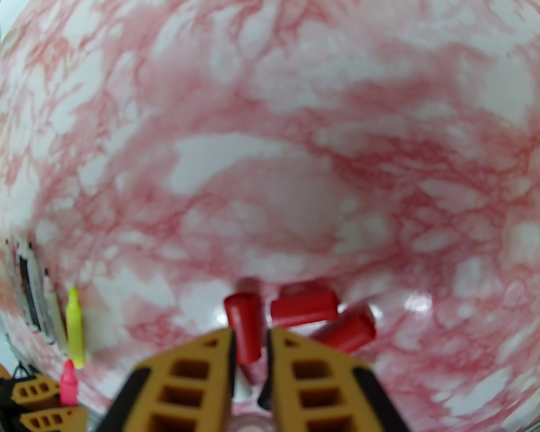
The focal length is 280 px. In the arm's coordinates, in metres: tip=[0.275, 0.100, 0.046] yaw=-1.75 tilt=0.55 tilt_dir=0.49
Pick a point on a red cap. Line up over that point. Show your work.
Red cap: at (68, 383)
Spot straight below the gripper: (286, 307)
Error right in the picture ≈ -0.135 m
Error up in the picture ≈ -0.077 m
Picture right, in the arm's axes = (cos(yaw), sin(yaw)) = (cos(-1.75), sin(-1.75)) = (-0.178, -0.984)
Picture up, in the arm's axes = (-sin(yaw), cos(yaw)) = (0.984, -0.178)
Move = error right · picture right + error up · picture up = -0.135 · (-0.178, -0.984) + (-0.077) · (0.984, -0.178) = (-0.052, 0.147) m
Goal = tip + move = (0.275, 0.100) + (-0.052, 0.147) = (0.223, 0.247) m
Distance to move = √((-0.052)² + 0.147²) = 0.156 m
Already lined up (within 0.02 m)? 0.156 ≥ 0.02, so no
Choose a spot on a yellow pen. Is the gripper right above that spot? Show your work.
Yellow pen: at (74, 315)
Spot straight below the gripper: (286, 307)
Error right in the picture ≈ -0.195 m
Error up in the picture ≈ -0.059 m
Picture right, in the arm's axes = (cos(yaw), sin(yaw)) = (cos(-1.75), sin(-1.75)) = (-0.178, -0.984)
Picture up, in the arm's axes = (-sin(yaw), cos(yaw)) = (0.984, -0.178)
Move = error right · picture right + error up · picture up = -0.195 · (-0.178, -0.984) + (-0.059) · (0.984, -0.178) = (-0.023, 0.202) m
Goal = tip + move = (0.275, 0.100) + (-0.023, 0.202) = (0.252, 0.302) m
Distance to move = √((-0.023)² + 0.202²) = 0.203 m
Lined up (within 0.02 m)? 0.203 ≥ 0.02, so no
